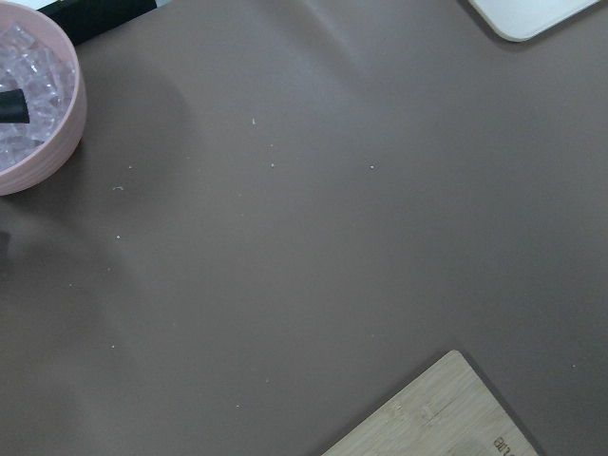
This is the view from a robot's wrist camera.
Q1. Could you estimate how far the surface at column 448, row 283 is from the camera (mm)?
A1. approximately 474 millimeters

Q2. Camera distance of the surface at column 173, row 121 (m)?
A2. approximately 0.513 meters

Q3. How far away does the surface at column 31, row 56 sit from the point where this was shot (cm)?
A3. approximately 42.9 centimeters

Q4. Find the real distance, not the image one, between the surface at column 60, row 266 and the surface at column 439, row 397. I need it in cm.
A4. approximately 40.0 centimeters

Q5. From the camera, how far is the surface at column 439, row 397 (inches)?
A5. approximately 16.7 inches

